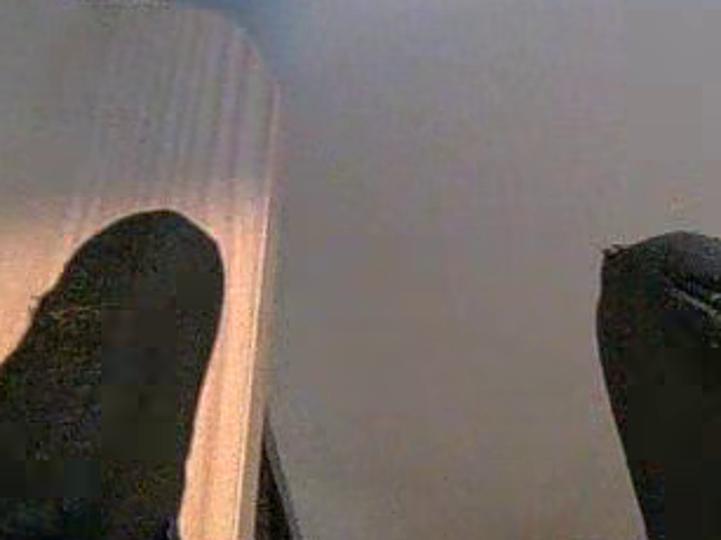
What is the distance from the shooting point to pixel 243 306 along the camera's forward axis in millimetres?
183

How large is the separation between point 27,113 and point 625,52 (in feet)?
0.715

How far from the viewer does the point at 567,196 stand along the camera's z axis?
1.318 ft

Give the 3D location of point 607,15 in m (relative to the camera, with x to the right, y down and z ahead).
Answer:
(0.086, -0.089, 0.332)

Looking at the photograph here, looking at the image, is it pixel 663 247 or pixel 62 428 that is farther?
pixel 663 247

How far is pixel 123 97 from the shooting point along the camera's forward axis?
22.3cm

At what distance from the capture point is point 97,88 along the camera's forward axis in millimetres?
226

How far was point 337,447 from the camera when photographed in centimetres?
56.2

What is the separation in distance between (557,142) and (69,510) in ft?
1.104

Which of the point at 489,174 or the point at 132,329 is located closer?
the point at 132,329

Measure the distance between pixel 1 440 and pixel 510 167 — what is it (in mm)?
337

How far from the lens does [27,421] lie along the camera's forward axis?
68 millimetres

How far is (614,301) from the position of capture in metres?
0.100

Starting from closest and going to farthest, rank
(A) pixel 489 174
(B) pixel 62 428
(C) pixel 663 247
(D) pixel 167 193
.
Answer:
1. (B) pixel 62 428
2. (C) pixel 663 247
3. (D) pixel 167 193
4. (A) pixel 489 174

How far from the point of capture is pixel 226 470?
158mm

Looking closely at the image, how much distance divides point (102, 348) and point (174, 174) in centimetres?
13.7

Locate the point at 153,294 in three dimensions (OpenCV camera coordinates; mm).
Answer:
(-18, 2, 85)

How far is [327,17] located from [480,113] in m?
0.074

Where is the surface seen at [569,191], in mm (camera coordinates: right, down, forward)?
(87, -33, 399)

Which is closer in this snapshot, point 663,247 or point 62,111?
point 663,247

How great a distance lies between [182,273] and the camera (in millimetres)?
92

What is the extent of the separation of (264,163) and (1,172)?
0.058 meters

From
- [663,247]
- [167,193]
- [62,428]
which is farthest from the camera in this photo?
[167,193]
